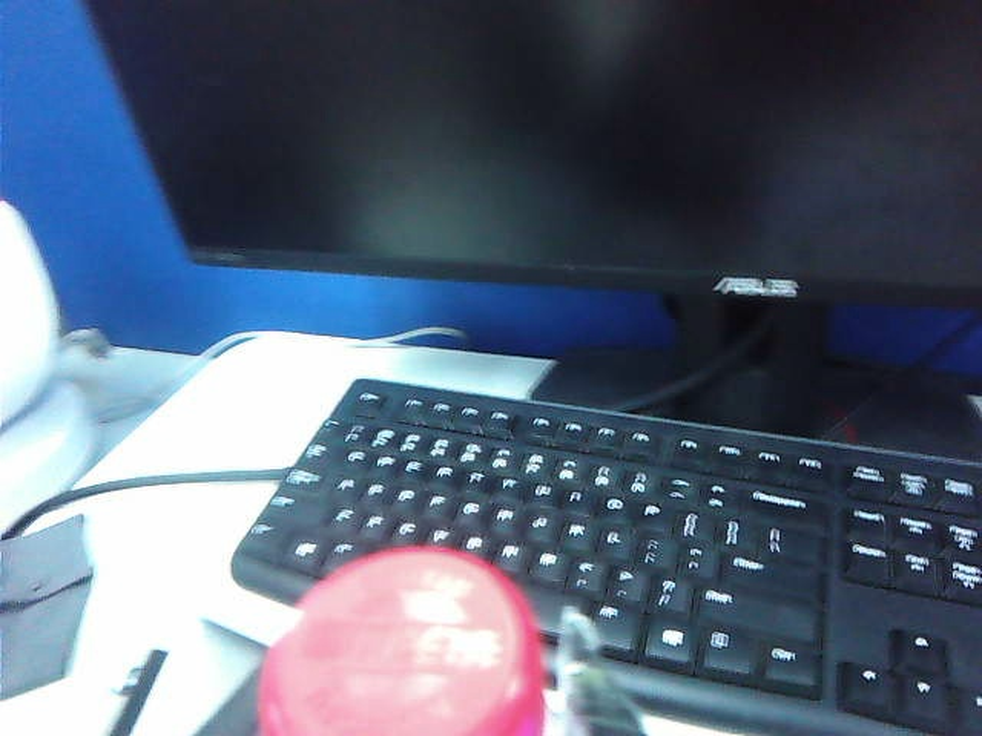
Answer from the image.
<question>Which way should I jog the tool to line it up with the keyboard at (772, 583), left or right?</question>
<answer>right</answer>
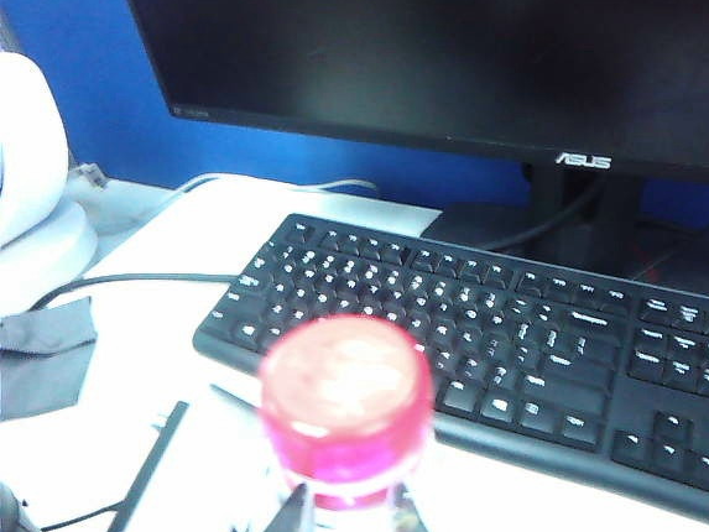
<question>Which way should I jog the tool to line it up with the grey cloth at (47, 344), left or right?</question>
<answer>left</answer>
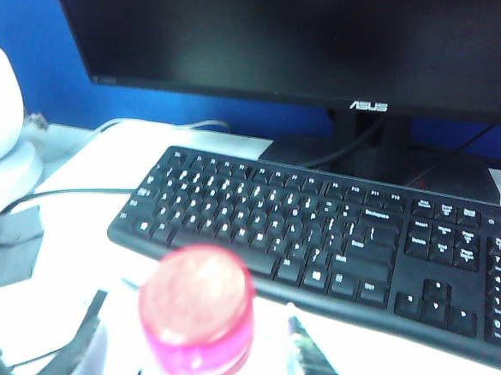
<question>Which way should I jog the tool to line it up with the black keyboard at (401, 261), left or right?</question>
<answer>right</answer>
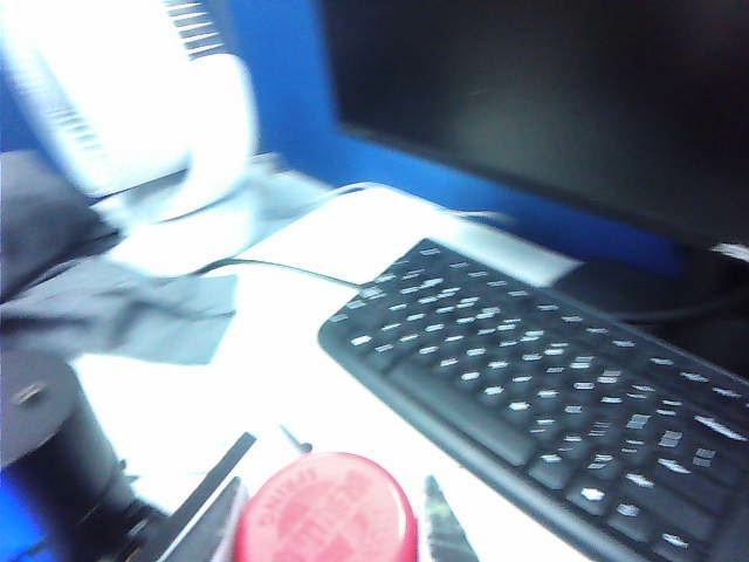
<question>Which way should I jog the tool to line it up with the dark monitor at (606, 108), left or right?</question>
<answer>right</answer>
